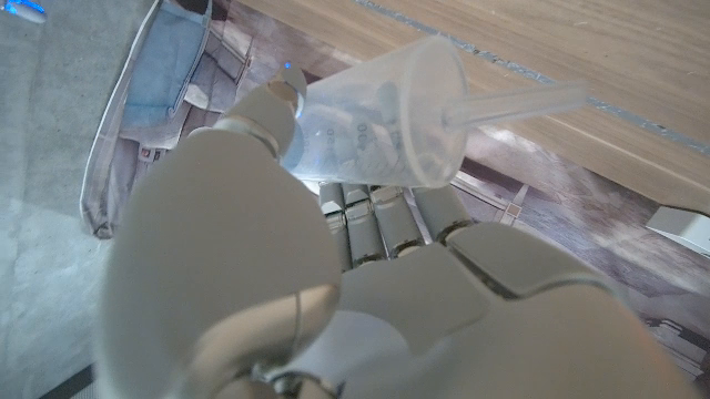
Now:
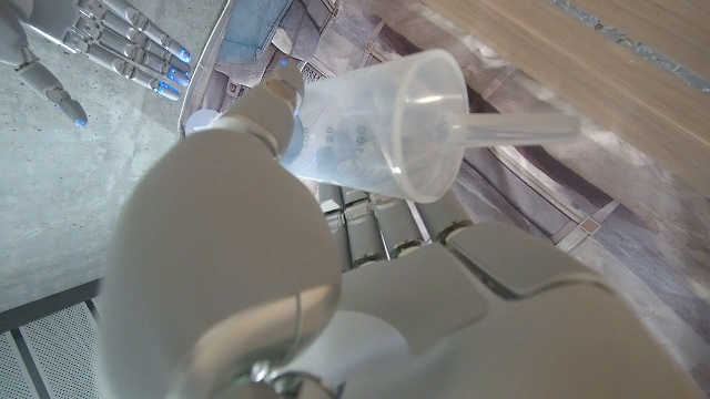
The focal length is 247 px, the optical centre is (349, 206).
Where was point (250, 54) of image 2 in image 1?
[161, 115]
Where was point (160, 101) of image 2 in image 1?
[50, 184]
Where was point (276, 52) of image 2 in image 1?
[192, 109]
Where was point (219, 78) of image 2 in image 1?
[126, 145]
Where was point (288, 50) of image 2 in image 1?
[205, 104]
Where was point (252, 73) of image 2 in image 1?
[167, 134]
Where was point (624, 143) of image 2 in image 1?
[517, 137]
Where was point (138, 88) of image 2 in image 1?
[13, 175]
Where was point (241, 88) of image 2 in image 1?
[156, 151]
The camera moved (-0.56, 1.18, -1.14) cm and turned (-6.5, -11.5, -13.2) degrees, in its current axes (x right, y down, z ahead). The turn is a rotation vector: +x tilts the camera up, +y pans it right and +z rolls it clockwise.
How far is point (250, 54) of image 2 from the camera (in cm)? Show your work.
In image 1: (161, 115)
Lens distortion: small, but non-square pixels can throw off triangulation
Estimated depth ≈ 83.4 cm
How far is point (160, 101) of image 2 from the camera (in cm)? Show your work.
In image 1: (50, 184)
Lens distortion: small, but non-square pixels can throw off triangulation
Estimated depth ≈ 87.5 cm
